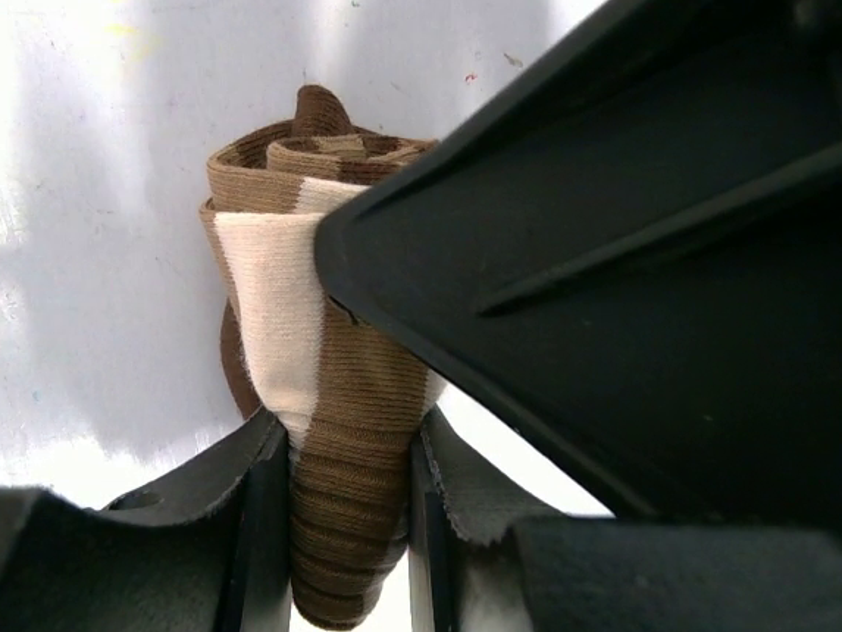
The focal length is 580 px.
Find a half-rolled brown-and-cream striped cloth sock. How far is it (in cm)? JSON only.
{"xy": [348, 393], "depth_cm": 10.3}
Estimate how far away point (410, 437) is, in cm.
10.8
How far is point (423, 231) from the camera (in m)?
0.082
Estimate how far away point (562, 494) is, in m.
0.214
